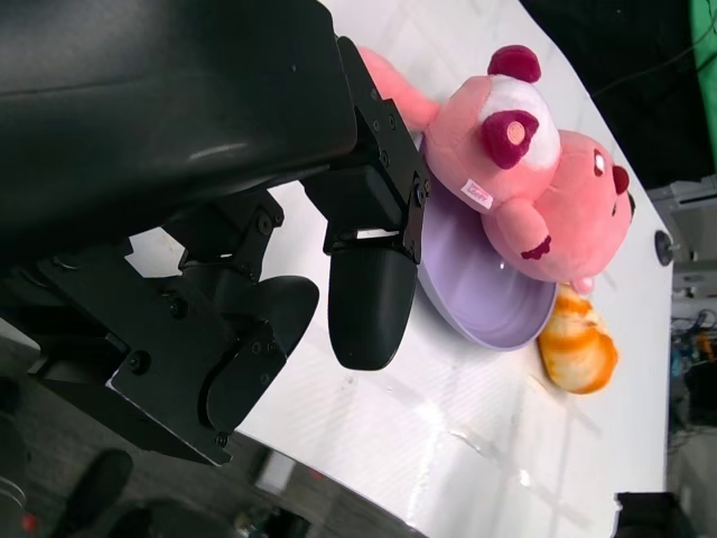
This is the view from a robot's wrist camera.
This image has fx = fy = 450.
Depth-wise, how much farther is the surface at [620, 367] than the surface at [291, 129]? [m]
The difference in camera distance, the surface at [620, 367] minus the surface at [291, 129], is 0.460 m.

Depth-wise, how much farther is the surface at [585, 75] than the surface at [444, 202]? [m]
The difference in camera distance, the surface at [585, 75] minus the surface at [444, 202], is 0.476 m.

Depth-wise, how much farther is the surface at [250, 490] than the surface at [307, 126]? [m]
The difference in camera distance, the surface at [250, 490] minus the surface at [307, 126], is 0.819 m.

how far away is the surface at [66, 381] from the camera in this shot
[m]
The estimated depth of the surface at [66, 381] from the camera is 0.075 m.

